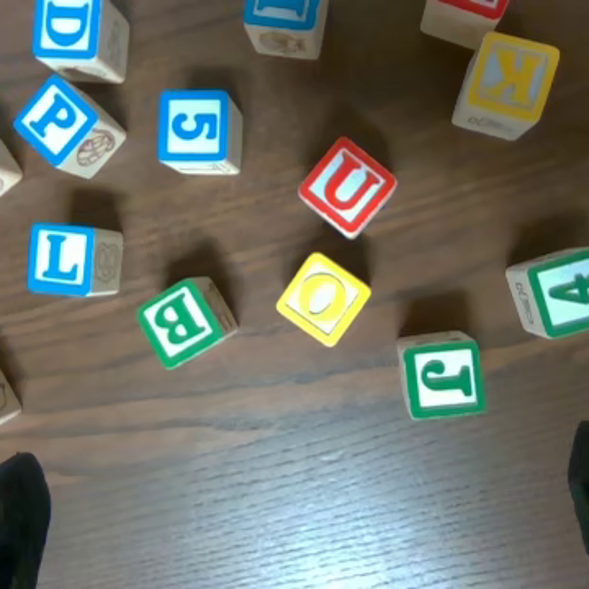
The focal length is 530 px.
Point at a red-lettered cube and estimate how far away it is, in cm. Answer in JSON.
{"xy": [349, 187], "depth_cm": 21.8}
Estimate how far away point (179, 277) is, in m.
0.258
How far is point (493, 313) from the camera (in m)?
0.243
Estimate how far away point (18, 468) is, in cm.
8.9
